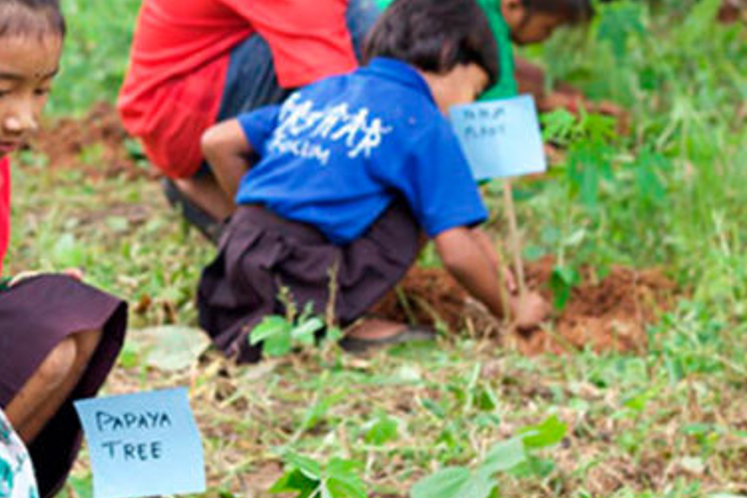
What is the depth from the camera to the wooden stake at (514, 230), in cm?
310.7
